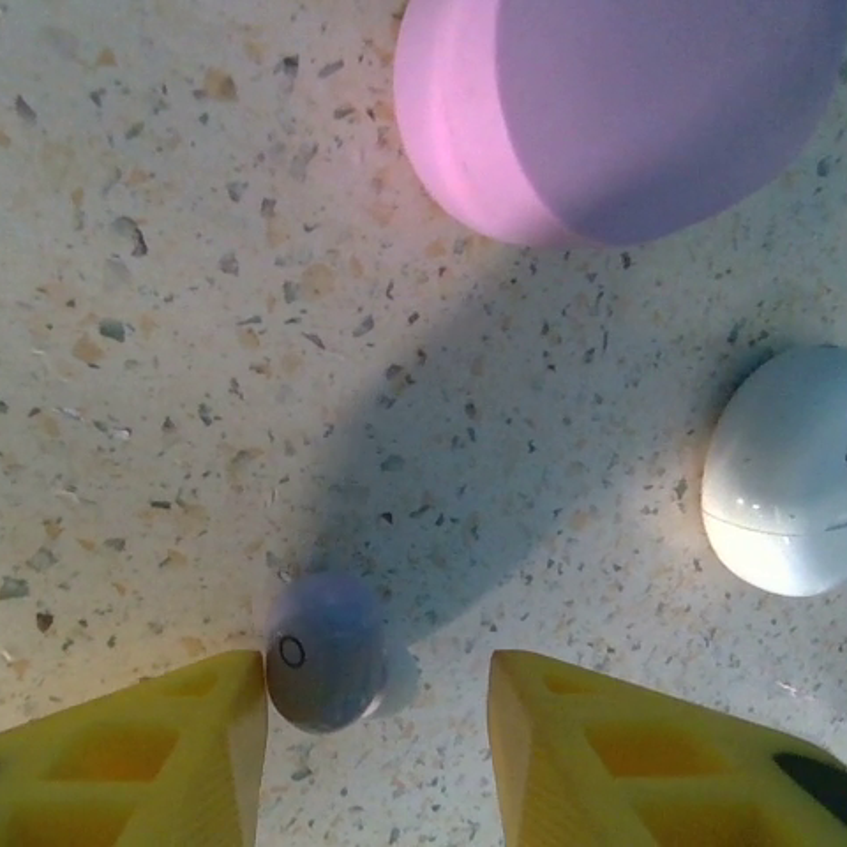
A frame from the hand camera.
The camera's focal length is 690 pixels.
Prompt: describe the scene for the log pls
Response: Gripper fingers reach in from the bottom over a speckled, terrazzo-like surface. A small rounded greyish object sits by the left finger, a glossy white rounded object is at the right, and a larger pink-purple one is at the top right. A broad shadow runs diagonally across the middle.

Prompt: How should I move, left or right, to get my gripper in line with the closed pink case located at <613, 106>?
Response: Right.

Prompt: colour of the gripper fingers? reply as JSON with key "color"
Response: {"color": "yellow"}

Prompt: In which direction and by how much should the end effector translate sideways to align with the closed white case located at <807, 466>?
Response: 7.4 centimetres right.

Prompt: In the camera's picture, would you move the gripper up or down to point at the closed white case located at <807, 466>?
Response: Up.

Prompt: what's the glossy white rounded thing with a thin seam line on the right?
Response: It looks like a closed white case, though it's cut off by the edge of the frame so I can't say what it's for.

